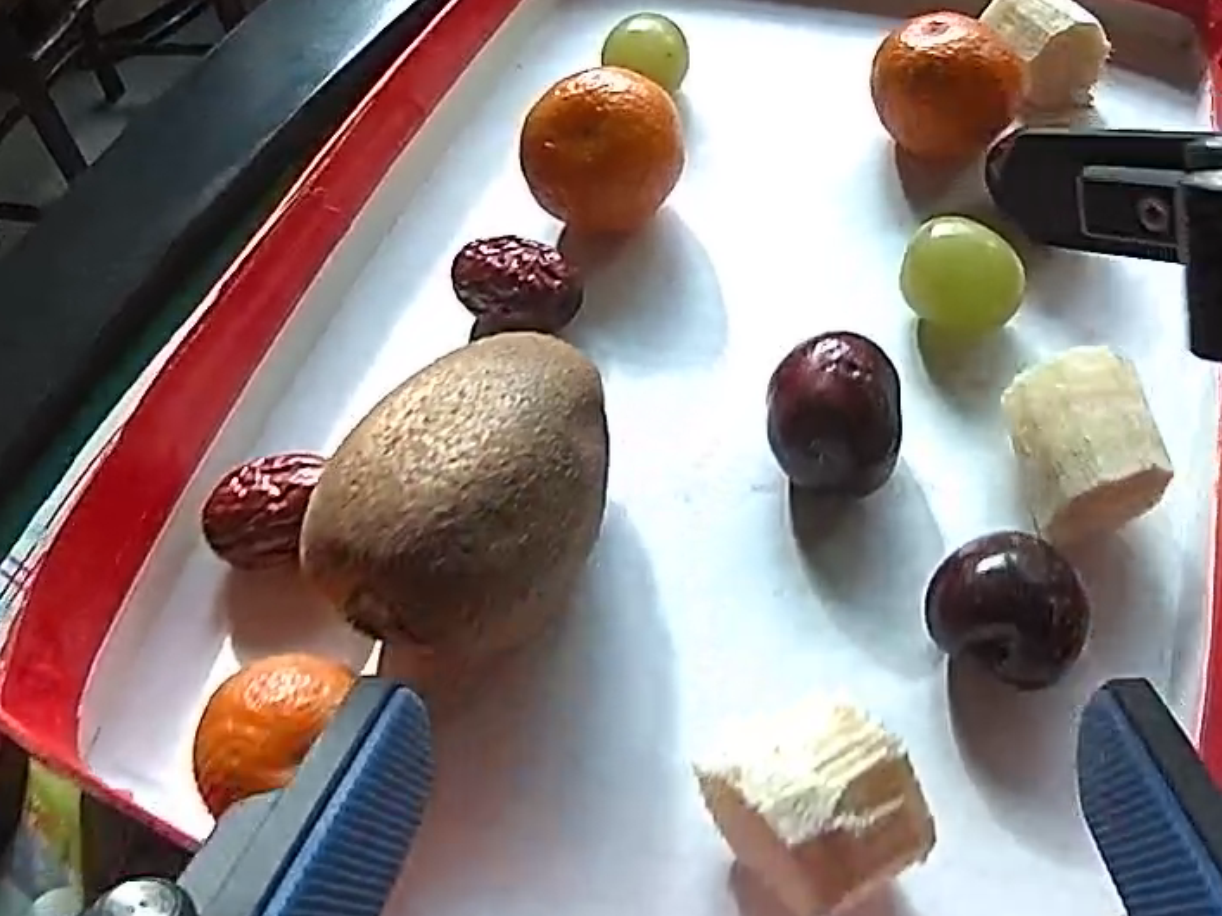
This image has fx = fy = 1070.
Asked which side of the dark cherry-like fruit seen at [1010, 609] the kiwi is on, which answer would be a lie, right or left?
right
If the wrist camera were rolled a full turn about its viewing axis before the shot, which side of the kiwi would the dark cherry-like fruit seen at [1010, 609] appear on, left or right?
right
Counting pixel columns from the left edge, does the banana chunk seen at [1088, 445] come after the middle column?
yes
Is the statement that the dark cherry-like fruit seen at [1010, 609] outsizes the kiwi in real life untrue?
yes
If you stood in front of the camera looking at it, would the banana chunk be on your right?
no
